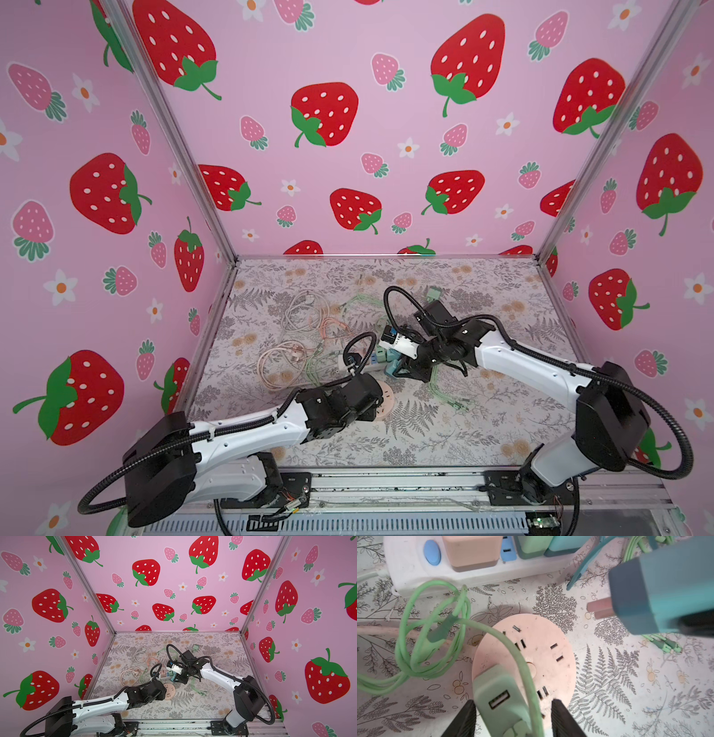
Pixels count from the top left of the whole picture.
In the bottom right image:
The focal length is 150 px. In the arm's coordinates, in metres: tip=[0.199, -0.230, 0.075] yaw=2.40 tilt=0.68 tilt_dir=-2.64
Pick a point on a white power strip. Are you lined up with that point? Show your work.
White power strip: pixel (408, 547)
Where the gripper would land, going straight down: (513, 709)
Offset right in the image ≈ -0.080 m
Offset up in the image ≈ 0.113 m
Image right, in the arm's axes = (cos(yaw), sin(yaw)) = (cos(2.40), sin(2.40)) = (-0.737, 0.675)
Image up, in the arm's axes = (-sin(yaw), cos(yaw)) = (-0.675, -0.737)
Move = offset right * image right + offset up * image up = -0.080 * (-0.737, 0.675) + 0.113 * (-0.675, -0.737) = (-0.017, -0.137) m
Target = tip + move = (0.199, -0.230) + (-0.017, -0.137) = (0.182, -0.367) m
Distance to move = sqrt((-0.017)^2 + (-0.137)^2) = 0.138 m
Lined up (within 0.02 m)? 0.138 >= 0.02, so no
